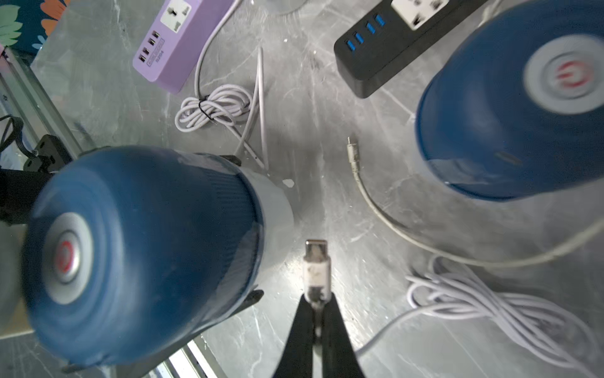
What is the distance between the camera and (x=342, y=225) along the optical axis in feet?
0.693

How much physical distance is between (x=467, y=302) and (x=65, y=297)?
0.252m

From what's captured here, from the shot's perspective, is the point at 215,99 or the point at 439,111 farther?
the point at 215,99

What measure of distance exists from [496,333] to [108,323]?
0.253 m

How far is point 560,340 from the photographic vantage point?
0.163 meters

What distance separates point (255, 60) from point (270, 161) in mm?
117

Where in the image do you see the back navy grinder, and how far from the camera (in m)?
(509, 107), 0.087 m

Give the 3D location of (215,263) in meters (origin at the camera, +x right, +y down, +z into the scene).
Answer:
(-0.043, 0.033, 0.095)

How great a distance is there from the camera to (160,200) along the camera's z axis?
8.0cm

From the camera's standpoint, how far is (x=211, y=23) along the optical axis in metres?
0.258

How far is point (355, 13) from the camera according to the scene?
22.5cm

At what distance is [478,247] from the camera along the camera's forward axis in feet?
0.594

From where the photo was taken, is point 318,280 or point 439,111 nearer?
point 318,280

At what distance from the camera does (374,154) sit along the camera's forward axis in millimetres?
209

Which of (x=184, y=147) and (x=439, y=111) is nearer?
(x=439, y=111)

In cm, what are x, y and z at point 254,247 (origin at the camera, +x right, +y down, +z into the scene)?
(-3.2, 3.3, 11.8)

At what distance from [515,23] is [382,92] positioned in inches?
4.98

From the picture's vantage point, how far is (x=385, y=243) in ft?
0.656
